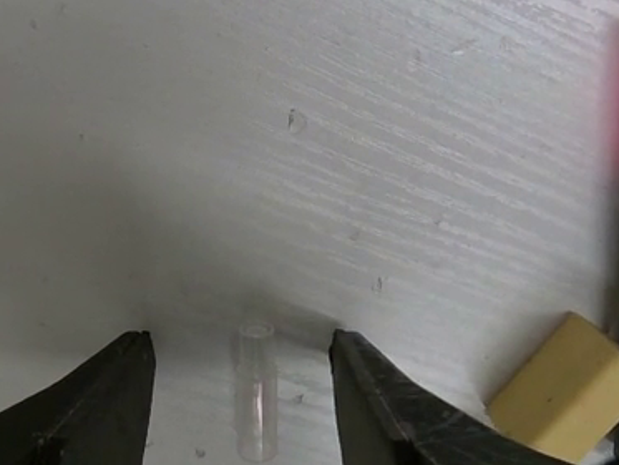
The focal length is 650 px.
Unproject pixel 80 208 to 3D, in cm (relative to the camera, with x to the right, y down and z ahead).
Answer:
(-4.8, -0.5, 13.5)

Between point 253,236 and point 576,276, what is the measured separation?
0.240ft

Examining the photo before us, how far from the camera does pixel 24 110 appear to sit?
12.8cm

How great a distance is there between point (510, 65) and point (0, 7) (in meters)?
0.10

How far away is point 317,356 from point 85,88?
7.7cm

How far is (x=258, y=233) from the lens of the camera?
14.0cm

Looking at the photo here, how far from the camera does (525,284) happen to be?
149mm

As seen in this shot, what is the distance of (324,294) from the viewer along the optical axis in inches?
5.72

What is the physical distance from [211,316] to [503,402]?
0.233 feet

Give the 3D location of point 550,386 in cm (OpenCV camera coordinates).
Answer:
(5.2, 3.4, 14.3)

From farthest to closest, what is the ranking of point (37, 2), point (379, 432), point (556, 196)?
point (556, 196) > point (37, 2) > point (379, 432)

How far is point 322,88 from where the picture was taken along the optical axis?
132 millimetres

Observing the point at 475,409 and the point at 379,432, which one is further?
the point at 475,409

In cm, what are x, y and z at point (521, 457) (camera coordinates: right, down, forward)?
(2.5, 2.6, 7.6)

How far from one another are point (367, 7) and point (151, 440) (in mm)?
109

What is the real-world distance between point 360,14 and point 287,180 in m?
0.04

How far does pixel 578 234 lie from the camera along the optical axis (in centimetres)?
14.6

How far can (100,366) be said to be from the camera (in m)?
0.11

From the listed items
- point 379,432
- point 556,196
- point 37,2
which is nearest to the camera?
point 379,432

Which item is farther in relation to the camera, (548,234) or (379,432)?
(548,234)

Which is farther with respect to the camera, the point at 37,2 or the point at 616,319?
the point at 616,319

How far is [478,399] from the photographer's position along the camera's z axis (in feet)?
0.52

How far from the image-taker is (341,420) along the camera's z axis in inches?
5.04
